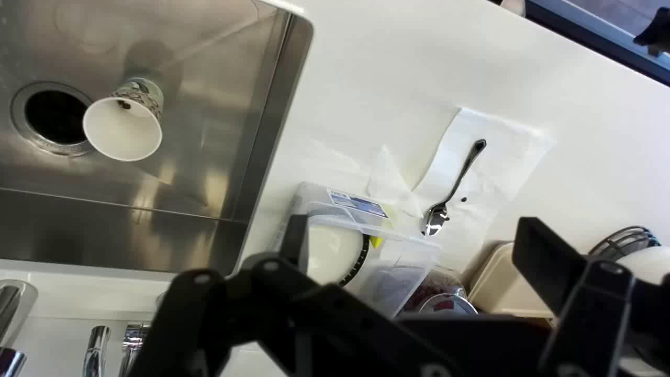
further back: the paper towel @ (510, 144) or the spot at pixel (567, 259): the paper towel @ (510, 144)
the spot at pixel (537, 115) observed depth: 0.54 meters
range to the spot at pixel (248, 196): 0.71 meters
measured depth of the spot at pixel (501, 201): 0.63 meters
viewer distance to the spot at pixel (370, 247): 0.62 meters
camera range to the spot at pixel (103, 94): 0.56 meters
